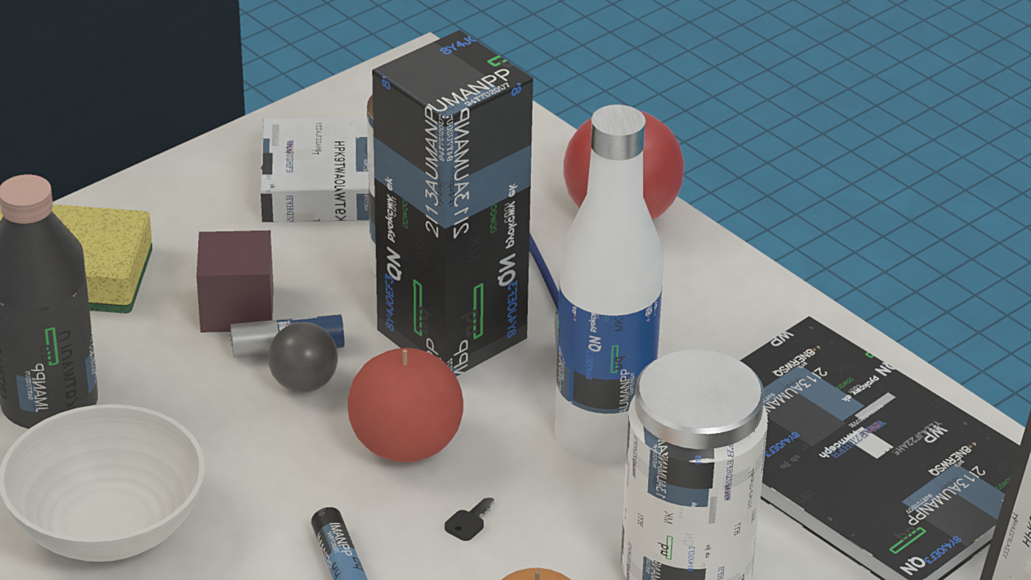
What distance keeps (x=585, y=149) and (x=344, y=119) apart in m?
0.186

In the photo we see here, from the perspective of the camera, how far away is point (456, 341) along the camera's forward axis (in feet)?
5.595

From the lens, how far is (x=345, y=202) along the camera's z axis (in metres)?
1.838

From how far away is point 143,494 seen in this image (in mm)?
1629

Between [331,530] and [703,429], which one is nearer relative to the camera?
[703,429]

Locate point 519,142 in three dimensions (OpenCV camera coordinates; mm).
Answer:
(2, -88, 1651)

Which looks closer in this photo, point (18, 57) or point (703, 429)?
point (703, 429)

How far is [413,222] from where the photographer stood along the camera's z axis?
5.476 feet

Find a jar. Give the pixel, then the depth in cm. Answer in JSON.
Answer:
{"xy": [694, 469], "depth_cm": 149.4}

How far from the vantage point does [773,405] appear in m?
1.686

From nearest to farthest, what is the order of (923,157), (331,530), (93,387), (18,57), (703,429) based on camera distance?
(703,429) < (331,530) < (93,387) < (18,57) < (923,157)

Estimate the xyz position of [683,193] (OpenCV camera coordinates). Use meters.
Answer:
(0.183, -0.105, 3.015)

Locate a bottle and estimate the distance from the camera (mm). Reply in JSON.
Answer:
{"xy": [42, 309], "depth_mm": 1621}

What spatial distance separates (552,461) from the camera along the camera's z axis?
1.663 meters

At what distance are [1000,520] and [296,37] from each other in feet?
6.075

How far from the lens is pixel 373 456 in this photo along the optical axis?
166.4cm

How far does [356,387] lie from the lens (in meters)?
1.638

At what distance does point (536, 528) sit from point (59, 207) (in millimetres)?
410

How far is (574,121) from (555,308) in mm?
1358
